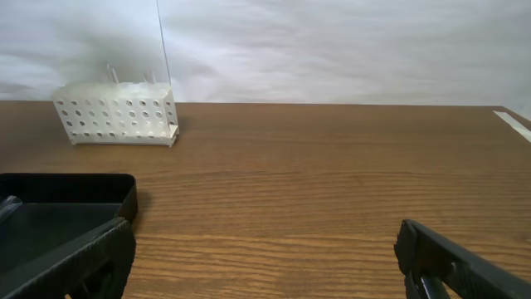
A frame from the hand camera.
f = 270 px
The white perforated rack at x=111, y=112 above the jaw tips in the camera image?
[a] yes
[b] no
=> a
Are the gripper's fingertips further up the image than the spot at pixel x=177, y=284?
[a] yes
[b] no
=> a
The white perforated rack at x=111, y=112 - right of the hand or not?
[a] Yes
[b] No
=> b
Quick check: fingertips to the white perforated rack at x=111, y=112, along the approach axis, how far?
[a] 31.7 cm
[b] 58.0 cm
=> a
